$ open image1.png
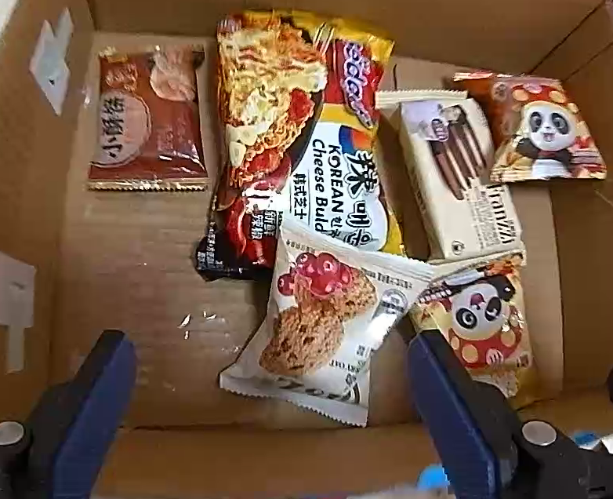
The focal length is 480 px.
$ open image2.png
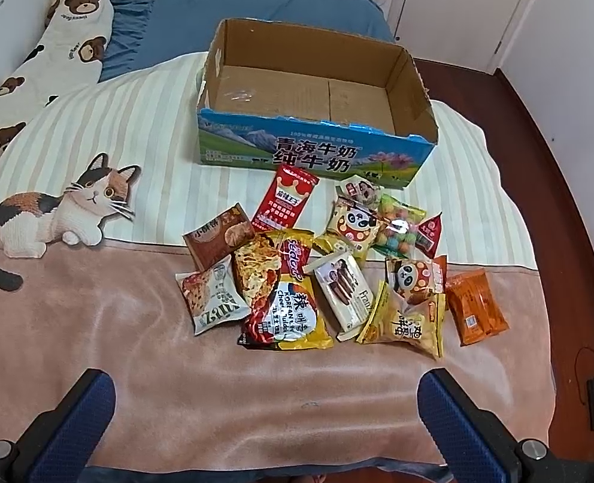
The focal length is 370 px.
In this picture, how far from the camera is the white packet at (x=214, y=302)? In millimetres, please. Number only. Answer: 491
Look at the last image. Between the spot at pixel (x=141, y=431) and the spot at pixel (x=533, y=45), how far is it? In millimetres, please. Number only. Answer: 3164
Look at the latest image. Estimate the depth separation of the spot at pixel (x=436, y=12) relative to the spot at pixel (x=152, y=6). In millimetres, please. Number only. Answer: 665
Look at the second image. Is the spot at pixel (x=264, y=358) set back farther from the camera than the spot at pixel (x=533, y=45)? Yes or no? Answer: no
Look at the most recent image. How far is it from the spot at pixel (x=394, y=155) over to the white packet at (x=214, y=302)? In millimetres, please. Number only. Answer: 356
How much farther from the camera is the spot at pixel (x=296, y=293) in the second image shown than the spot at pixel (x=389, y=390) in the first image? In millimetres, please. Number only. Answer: 256
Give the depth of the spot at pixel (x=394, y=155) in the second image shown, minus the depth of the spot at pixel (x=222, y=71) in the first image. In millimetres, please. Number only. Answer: 303
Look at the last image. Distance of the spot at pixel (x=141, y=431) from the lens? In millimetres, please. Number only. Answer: 402
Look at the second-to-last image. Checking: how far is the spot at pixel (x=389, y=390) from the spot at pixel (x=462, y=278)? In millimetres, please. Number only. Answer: 75
